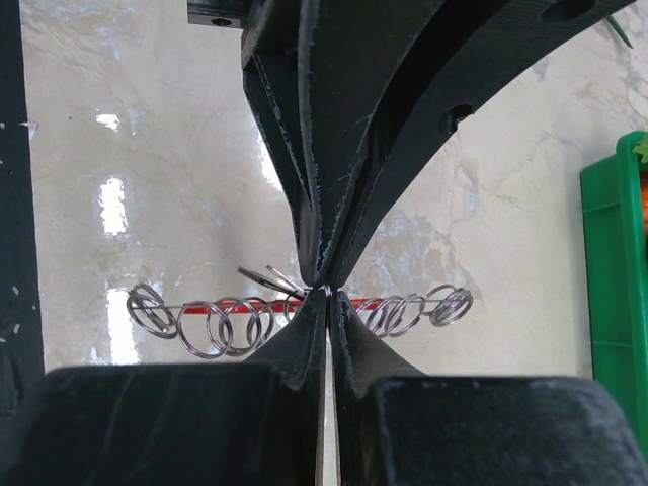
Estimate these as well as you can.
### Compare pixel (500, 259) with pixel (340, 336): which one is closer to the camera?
Pixel (340, 336) is closer.

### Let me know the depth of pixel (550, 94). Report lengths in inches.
I'd say 15.9 inches.

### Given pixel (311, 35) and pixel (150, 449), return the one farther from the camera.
The farther one is pixel (311, 35).

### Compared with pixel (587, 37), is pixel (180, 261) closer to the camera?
Yes.

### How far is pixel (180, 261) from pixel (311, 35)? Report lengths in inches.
My estimate is 10.0 inches.

